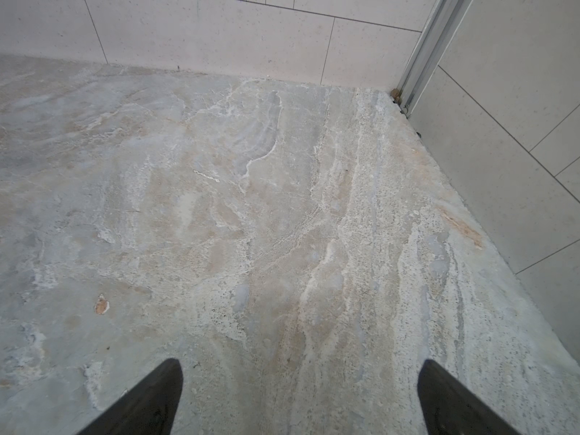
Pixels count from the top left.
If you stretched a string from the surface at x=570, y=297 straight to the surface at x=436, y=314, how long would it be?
About 15.0 centimetres.
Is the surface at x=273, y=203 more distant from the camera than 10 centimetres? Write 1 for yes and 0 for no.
1
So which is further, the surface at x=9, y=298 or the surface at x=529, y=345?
The surface at x=529, y=345.
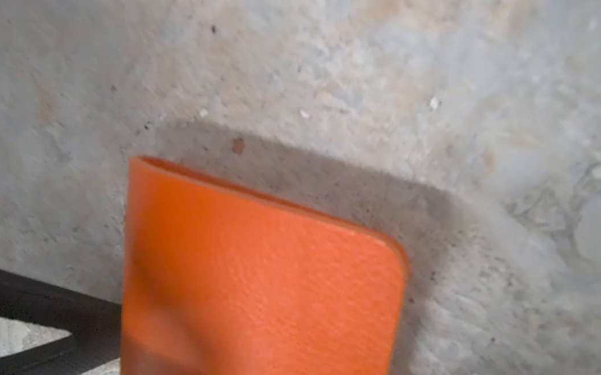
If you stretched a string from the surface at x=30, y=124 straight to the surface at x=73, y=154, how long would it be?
About 1.9 centimetres.
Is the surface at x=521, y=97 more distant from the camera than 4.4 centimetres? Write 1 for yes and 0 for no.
1
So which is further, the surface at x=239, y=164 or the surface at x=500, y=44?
The surface at x=239, y=164.
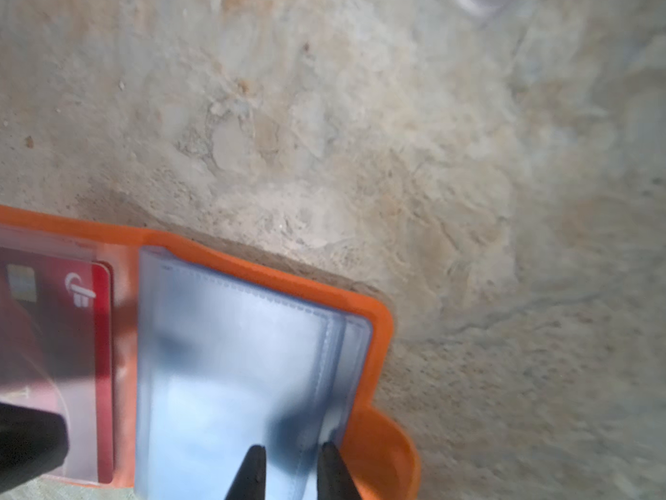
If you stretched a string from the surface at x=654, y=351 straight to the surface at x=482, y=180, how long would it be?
About 4.9 centimetres.
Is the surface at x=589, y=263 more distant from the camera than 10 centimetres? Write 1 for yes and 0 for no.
0
